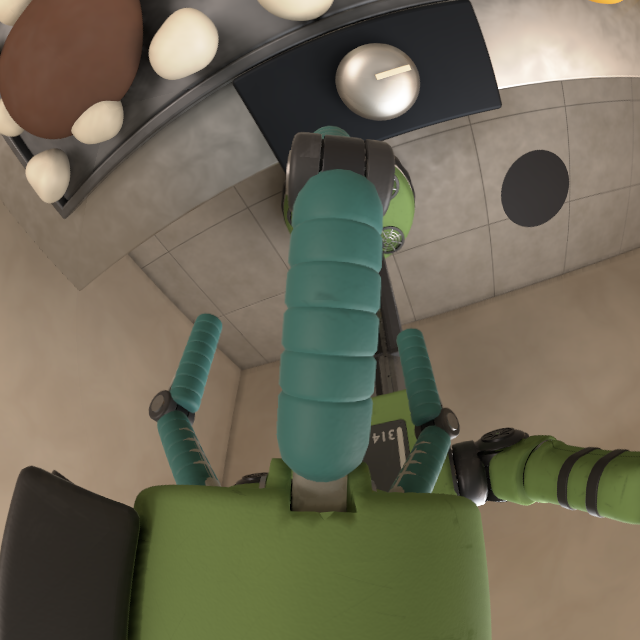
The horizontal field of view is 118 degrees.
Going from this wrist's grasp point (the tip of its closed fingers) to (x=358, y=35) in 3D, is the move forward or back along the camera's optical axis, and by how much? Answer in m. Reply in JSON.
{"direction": "forward", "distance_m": 0.150}

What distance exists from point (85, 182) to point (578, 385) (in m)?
2.01

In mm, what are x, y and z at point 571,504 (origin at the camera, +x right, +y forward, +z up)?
(265, 209, -194)

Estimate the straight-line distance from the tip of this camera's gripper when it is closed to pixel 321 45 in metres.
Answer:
0.38

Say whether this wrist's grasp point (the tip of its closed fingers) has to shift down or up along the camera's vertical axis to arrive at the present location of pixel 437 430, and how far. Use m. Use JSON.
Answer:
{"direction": "down", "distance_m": 0.060}

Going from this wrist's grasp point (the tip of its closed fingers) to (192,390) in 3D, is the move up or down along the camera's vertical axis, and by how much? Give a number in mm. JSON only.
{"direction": "down", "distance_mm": 45}

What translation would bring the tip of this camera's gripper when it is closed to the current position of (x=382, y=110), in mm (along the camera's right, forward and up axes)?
(82, 199, 252)

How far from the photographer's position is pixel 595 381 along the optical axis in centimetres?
112.4

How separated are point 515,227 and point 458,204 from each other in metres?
0.39

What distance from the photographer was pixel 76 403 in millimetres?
1033

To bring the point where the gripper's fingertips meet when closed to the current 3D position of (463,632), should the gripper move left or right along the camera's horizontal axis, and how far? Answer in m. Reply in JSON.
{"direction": "right", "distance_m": 0.023}

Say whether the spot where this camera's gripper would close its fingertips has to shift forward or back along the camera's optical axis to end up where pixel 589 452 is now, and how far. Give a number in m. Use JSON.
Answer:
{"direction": "forward", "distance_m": 0.098}

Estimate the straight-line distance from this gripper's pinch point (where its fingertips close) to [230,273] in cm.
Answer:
164.9

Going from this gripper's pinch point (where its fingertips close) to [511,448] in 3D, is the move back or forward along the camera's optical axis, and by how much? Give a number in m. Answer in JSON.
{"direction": "forward", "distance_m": 0.203}

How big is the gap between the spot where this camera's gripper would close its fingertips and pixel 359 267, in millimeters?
91

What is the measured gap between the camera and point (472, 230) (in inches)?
56.93

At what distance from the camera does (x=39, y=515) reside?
25mm

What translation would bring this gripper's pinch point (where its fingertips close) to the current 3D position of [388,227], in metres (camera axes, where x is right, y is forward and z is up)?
(0.279, 1.068, 0.358)

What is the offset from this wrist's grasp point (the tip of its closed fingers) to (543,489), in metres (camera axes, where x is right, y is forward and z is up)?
(0.258, 0.124, -0.211)

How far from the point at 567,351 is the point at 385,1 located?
5.717ft
